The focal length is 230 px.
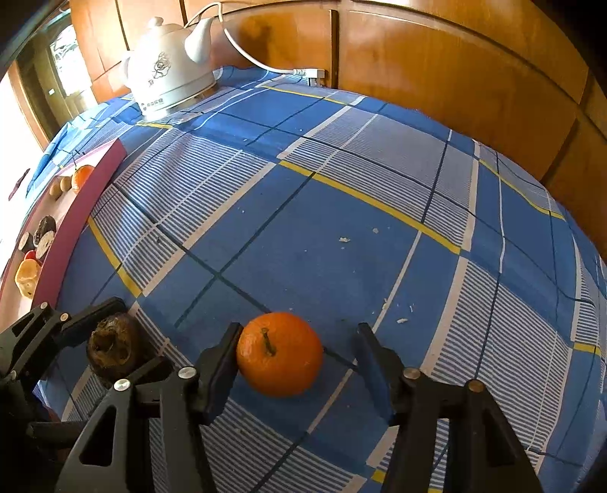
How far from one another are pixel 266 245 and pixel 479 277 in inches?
6.12

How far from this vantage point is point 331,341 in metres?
0.121

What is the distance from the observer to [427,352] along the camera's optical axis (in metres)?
0.113

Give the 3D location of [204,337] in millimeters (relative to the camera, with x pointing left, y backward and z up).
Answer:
(54, -121, -42)

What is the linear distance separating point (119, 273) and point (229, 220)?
0.098 m

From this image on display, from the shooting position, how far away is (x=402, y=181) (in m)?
0.176

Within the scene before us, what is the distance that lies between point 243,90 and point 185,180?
0.240 meters

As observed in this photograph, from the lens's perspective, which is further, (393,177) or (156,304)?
(393,177)

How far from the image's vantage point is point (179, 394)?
2.38 inches

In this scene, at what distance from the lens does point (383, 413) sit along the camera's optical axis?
0.066 meters

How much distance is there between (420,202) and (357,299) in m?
0.101

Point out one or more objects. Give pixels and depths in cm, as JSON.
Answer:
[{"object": "orange", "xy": [280, 354], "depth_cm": 8.8}, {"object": "brown fruit", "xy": [113, 346], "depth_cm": 9.5}]

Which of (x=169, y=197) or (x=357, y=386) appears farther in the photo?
(x=169, y=197)

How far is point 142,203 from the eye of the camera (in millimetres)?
175

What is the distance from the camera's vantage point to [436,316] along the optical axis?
12.3 cm

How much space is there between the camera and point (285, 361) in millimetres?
87

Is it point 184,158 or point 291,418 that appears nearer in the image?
point 291,418

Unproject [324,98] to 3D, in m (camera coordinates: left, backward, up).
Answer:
(-0.036, -0.261, 0.230)
